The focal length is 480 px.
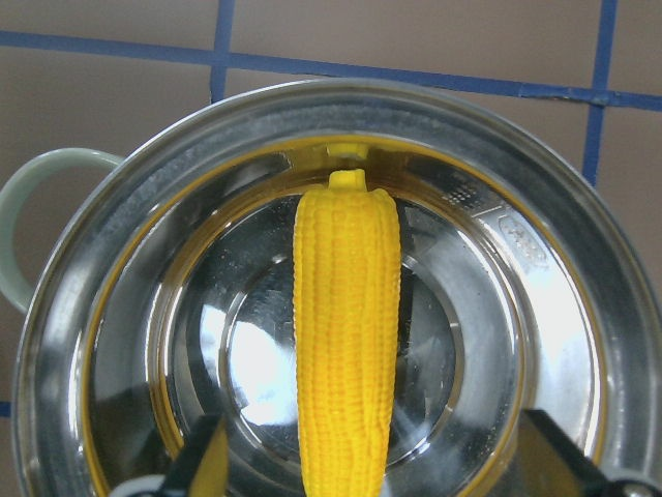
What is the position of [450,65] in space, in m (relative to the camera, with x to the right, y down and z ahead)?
(0.075, -0.116, 0.303)

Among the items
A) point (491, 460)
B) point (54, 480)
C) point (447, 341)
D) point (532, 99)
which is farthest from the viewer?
point (532, 99)

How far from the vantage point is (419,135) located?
6.94 inches

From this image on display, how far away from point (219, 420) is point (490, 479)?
6.12 inches

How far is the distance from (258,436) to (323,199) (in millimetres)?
144

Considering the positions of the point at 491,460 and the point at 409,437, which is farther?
the point at 409,437

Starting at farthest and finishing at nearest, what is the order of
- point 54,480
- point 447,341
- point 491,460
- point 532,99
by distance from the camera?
point 532,99 → point 447,341 → point 491,460 → point 54,480

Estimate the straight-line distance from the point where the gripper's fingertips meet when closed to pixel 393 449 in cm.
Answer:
11.8

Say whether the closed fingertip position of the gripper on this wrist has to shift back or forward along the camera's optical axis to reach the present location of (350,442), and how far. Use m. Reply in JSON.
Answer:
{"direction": "forward", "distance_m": 0.058}

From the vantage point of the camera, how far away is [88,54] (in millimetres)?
305

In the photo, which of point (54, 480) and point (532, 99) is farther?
point (532, 99)

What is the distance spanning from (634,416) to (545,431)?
2.80 inches

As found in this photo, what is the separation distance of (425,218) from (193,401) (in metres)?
0.154

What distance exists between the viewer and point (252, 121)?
175mm

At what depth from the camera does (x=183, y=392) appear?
25.0cm

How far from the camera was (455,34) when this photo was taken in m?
0.303

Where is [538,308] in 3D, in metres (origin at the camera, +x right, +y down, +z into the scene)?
(0.092, 0.026, 0.214)

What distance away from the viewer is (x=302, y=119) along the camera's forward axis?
0.176m

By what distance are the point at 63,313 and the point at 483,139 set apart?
166 mm

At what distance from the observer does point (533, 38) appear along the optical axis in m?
0.303

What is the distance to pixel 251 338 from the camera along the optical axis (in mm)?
269

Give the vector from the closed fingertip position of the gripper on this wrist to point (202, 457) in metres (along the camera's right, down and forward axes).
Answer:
(-0.045, -0.006, -0.039)

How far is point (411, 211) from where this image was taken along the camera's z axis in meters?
0.237

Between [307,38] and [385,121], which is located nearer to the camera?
[385,121]

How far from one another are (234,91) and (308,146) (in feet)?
0.477

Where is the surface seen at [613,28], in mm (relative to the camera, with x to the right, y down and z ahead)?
(178, -140, 302)

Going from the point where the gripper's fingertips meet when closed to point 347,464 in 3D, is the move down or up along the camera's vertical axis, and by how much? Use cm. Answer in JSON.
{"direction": "down", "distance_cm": 4.1}
